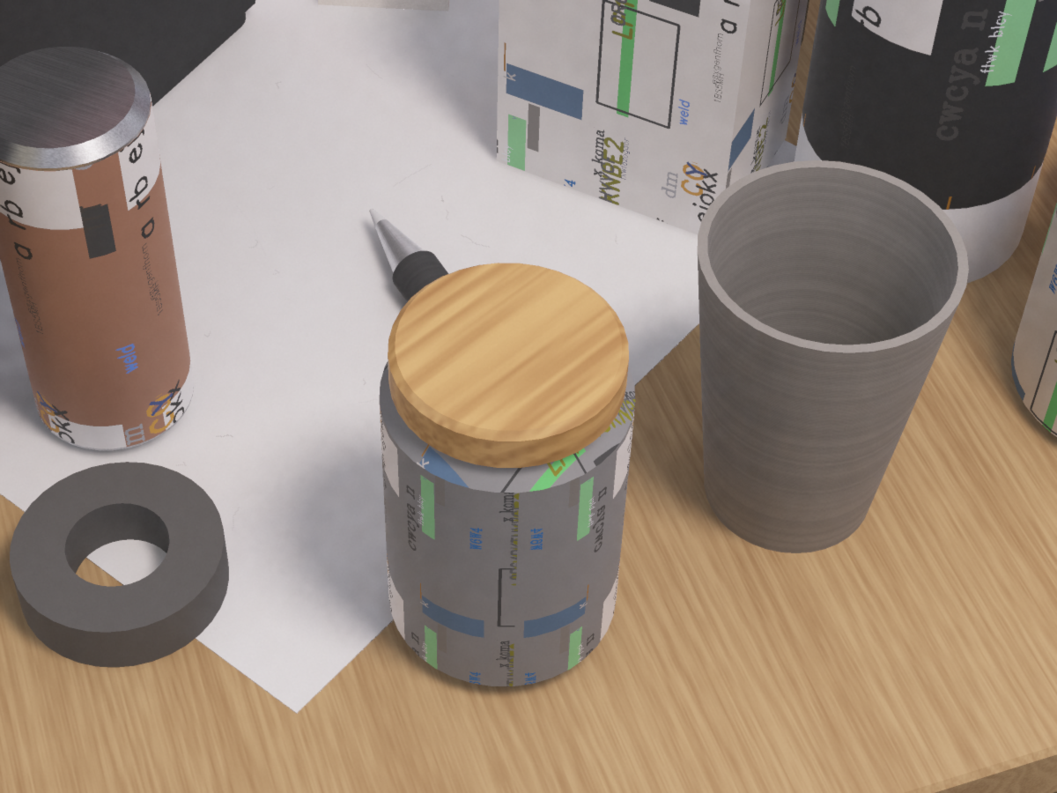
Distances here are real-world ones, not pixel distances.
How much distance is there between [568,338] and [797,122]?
0.276m

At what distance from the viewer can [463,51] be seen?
817mm

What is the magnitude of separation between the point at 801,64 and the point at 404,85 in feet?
0.524

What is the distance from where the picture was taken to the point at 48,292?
617 mm

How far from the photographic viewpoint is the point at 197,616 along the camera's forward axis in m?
0.624

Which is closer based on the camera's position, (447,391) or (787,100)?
(447,391)

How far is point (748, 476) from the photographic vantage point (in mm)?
631

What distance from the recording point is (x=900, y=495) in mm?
674

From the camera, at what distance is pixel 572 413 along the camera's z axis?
0.535 m

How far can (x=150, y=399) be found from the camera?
2.171ft

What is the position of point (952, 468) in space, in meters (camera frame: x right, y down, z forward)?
(0.142, 0.024, 0.682)

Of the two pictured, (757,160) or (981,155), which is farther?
(757,160)

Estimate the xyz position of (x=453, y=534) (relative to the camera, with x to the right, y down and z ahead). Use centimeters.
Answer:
(-2.1, 3.8, 56.1)

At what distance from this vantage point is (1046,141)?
710 millimetres

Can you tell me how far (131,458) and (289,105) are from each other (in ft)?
0.598

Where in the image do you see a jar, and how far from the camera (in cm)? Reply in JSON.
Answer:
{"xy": [505, 470], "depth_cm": 54.2}

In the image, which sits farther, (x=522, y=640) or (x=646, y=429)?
(x=646, y=429)

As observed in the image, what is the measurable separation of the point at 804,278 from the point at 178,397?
8.23 inches
